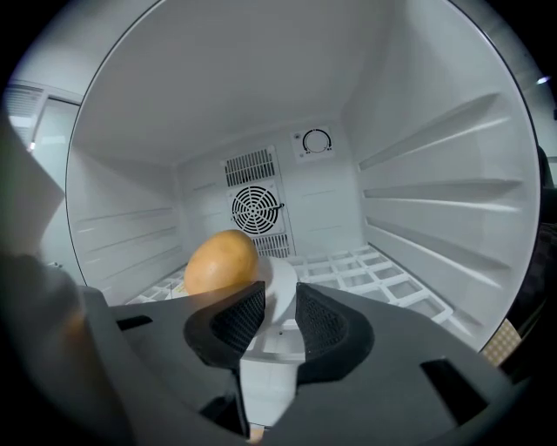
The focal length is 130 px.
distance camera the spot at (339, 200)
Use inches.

Approximately 7.9 in.

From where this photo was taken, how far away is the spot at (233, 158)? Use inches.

Approximately 8.6 in.

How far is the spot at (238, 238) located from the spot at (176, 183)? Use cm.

Approximately 23.5 cm.

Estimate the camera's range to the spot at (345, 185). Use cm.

Approximately 19.6 cm.

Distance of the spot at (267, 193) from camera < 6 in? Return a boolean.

False

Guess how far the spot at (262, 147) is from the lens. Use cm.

Approximately 20.7 cm.

